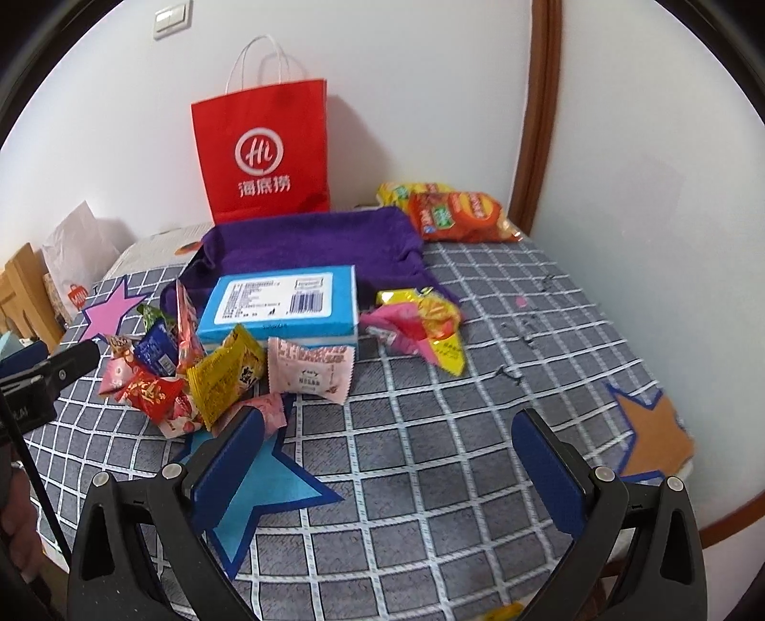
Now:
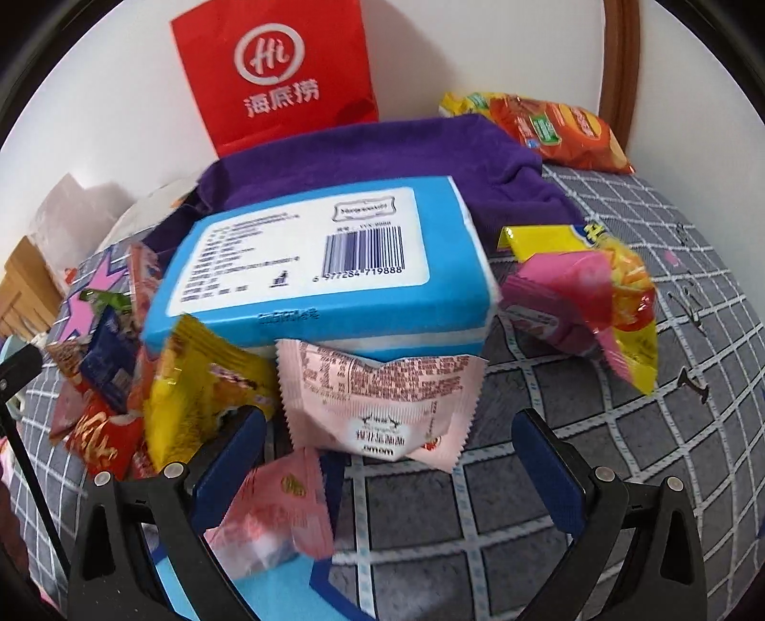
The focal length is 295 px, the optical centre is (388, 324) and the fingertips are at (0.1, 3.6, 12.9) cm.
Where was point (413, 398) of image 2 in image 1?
[323, 361]
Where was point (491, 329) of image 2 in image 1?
[361, 338]
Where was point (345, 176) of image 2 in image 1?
[303, 253]
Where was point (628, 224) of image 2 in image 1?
[489, 282]
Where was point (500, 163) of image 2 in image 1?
[401, 247]
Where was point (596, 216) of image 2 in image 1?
[461, 279]
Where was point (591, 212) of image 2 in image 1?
[459, 277]
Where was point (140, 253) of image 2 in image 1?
[182, 289]
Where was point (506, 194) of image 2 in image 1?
[398, 269]
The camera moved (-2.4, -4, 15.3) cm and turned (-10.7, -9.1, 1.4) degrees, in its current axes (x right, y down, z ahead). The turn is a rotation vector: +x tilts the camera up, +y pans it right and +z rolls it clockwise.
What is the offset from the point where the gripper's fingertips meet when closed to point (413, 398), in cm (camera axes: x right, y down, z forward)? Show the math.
Same point in image 1: (323, 361)
Lens distortion: small
Corrected for the turn = (323, 361) rotated by (10.7, 9.1, -1.4) degrees = (371, 306)
Disparity in y = 306 - 398 = -92 px
Pixels from centre = 306 - 324 = -18 px
Depth = (focal length * move down - pixels from centre * move ahead) / disparity = (295 * (-4) - (-18) * 15.3) / (-92) = (-1180 - (-275.4)) / (-92) = -904.6 / (-92) = 9.8 cm
Right of the camera = (x - centre x) * depth / focal length = (413 - 388) * 9.8 / 295 = 0.8 cm
Down from the camera = (y - centre y) * depth / focal length = (398 - 324) * 9.8 / 295 = 2.5 cm
Offset = (right, down, depth) - fingertips = (0.8, 2.5, 9.8) - (0.1, 3.6, 12.9) = (0.7, -1.1, -3.1) cm
Between the fingers? no
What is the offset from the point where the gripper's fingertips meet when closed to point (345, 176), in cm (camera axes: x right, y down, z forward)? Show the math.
Same point in image 1: (303, 253)
Lens distortion: too large to triangulate
Depth: about 26.1 cm
Right of the camera: about -4.2 cm
Down from the camera: about -14.6 cm
Offset = (right, down, depth) - fingertips = (-4.2, -14.6, 26.1) - (0.1, 3.6, 12.9) = (-4.3, -18.2, 13.2) cm
Between the fingers? no
